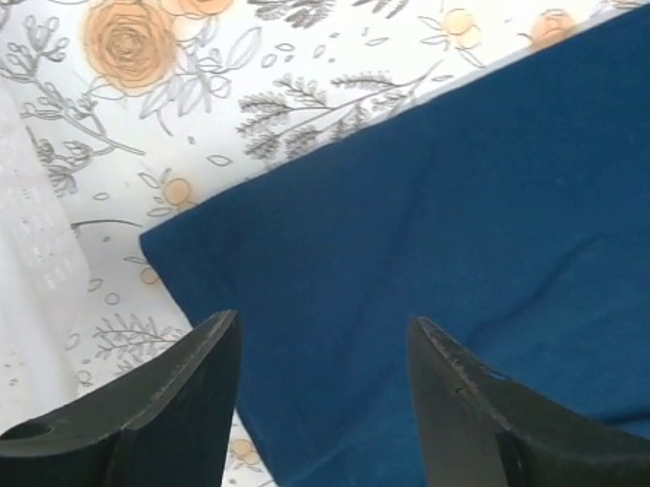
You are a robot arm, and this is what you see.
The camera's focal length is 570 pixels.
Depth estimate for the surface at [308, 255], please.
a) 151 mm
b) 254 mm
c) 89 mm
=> b)
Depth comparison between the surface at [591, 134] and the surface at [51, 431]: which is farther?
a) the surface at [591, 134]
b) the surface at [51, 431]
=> a)
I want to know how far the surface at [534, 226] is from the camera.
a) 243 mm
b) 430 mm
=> a)
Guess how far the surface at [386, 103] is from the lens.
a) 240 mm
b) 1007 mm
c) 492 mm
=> a)
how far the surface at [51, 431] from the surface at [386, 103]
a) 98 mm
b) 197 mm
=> b)
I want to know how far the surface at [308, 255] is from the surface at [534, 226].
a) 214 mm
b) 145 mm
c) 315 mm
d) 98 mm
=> d)
